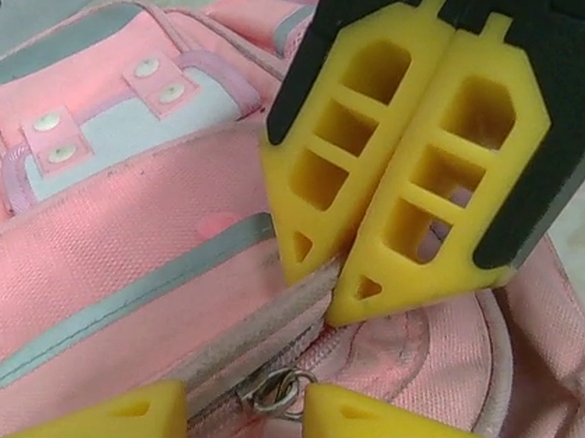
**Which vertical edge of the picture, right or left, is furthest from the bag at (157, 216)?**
Right

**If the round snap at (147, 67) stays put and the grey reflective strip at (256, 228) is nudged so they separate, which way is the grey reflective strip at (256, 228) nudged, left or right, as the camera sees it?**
Right

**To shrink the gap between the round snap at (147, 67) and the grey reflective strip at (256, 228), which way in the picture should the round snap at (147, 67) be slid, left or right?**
Right

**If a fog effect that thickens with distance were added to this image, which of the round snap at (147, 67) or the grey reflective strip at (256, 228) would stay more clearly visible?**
The grey reflective strip

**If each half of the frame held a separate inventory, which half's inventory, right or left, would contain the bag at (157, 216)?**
Left

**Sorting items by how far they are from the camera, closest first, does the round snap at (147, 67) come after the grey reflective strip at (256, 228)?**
Yes

